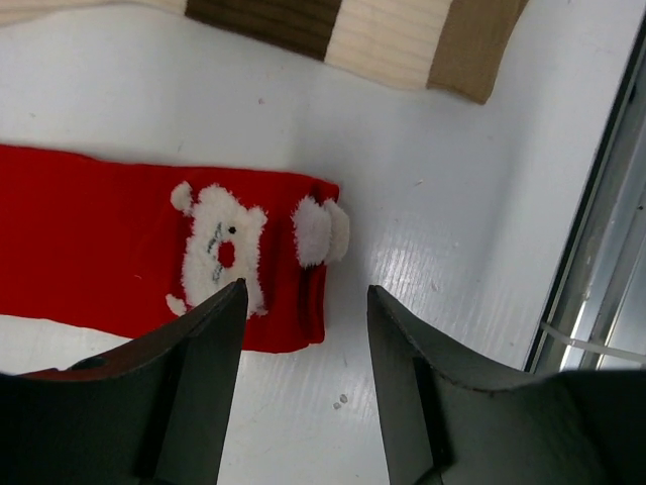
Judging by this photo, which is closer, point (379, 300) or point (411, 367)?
point (411, 367)

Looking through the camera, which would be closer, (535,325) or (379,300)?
(379,300)

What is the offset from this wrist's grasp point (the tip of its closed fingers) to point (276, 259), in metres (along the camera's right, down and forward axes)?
(-0.014, -0.011, 0.026)

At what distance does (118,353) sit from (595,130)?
0.210 metres

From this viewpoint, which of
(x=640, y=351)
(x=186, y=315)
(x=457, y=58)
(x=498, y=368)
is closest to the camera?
(x=498, y=368)

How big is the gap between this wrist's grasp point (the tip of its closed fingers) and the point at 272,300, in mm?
32

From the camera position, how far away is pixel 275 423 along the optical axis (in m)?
0.201

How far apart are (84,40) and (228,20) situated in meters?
0.067

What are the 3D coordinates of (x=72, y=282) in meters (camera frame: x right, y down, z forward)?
(-0.119, 0.018, 0.186)

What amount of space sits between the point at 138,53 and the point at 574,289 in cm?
23.4

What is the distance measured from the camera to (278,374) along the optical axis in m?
0.197

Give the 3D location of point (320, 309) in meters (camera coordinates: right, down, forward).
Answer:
(0.000, 0.030, 0.186)

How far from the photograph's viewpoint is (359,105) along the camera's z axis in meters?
0.180

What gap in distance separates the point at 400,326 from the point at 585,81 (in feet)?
0.524

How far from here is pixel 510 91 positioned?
17.9cm

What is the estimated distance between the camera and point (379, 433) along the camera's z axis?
20.1 centimetres

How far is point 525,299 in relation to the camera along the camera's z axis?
0.191m

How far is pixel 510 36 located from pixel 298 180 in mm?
110

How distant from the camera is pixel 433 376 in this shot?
0.068 m

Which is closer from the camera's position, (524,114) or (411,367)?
(411,367)

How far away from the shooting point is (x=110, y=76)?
0.179 metres

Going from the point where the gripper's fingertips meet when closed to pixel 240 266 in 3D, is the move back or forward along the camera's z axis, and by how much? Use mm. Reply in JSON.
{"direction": "forward", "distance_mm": 29}

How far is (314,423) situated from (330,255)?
0.089 m

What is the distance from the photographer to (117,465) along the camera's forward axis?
0.207 ft

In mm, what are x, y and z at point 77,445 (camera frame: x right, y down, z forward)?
(-33, 27, 54)

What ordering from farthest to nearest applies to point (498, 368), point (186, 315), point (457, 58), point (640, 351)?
point (640, 351) > point (457, 58) > point (186, 315) > point (498, 368)

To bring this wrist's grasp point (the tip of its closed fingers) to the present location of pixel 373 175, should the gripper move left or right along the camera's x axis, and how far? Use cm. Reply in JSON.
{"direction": "right", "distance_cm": 3.0}
